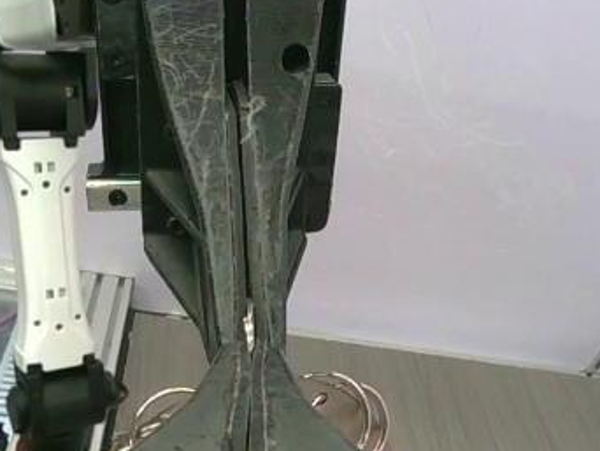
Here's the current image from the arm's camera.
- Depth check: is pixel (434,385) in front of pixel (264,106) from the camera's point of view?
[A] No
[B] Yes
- A
